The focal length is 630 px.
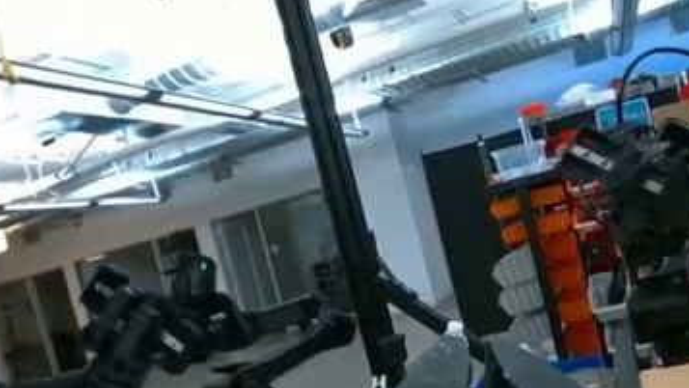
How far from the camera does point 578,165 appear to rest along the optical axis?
1.973 ft

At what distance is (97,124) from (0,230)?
113.4cm

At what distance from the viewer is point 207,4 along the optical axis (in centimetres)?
397.3

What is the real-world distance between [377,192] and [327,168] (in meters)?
4.235

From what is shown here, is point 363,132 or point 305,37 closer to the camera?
point 305,37

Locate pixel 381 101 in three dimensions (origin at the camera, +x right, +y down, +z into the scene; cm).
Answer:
(31.2, -73.6, 516.0)

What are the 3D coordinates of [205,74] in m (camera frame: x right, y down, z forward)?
(-0.970, -0.837, 4.695)

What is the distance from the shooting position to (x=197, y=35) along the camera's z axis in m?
4.241

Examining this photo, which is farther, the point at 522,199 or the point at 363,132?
the point at 363,132

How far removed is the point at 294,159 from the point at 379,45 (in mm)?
1093

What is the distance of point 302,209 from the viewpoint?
5.021 metres

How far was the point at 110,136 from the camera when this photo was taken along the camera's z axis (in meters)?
5.201

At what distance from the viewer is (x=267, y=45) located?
4.554 metres

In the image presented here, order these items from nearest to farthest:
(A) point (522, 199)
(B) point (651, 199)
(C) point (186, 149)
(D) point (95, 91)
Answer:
1. (B) point (651, 199)
2. (A) point (522, 199)
3. (D) point (95, 91)
4. (C) point (186, 149)

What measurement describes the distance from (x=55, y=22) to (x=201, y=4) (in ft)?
2.639

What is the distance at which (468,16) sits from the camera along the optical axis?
458.3 centimetres

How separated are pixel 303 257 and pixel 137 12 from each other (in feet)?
6.833

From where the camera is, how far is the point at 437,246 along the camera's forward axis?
4.898 metres

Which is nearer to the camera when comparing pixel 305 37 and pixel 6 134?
pixel 305 37

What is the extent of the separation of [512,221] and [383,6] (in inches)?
78.01

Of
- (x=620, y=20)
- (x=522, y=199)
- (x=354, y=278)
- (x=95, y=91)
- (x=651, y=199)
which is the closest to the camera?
(x=651, y=199)

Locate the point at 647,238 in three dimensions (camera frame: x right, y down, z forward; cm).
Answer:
(31.4, 4.5, 61.9)

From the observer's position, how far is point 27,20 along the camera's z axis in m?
3.707
